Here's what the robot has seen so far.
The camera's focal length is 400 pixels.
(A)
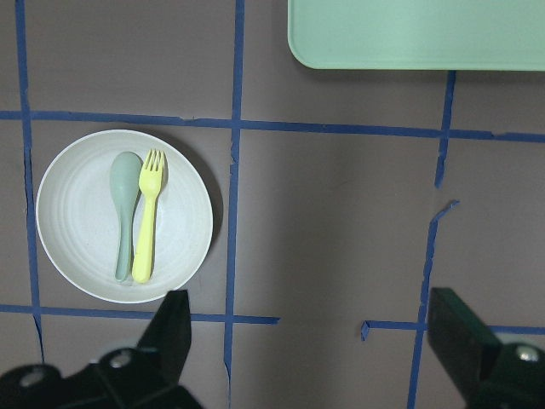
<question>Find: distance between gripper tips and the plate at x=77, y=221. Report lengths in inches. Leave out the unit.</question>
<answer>15.7</answer>
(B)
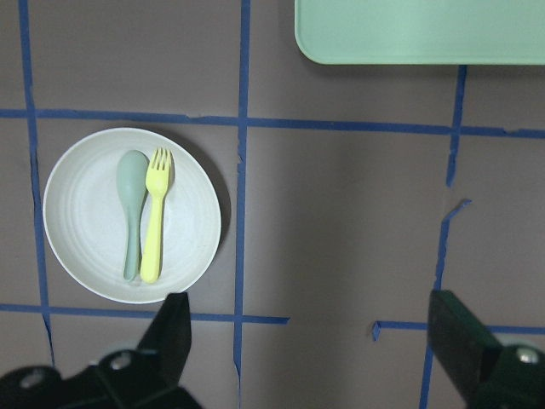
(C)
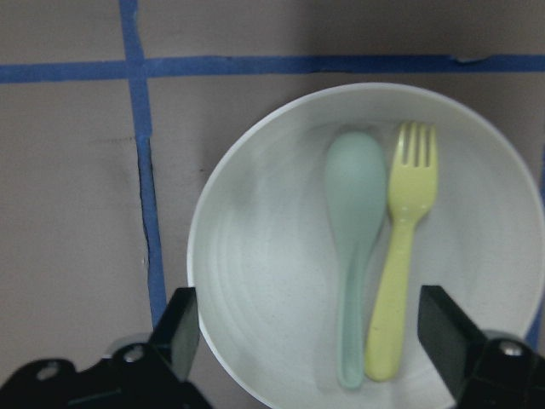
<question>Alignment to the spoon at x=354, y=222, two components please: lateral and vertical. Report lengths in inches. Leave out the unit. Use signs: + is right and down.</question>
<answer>1.1, -0.5</answer>
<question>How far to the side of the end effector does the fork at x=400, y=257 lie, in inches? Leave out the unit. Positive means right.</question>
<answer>2.2</answer>
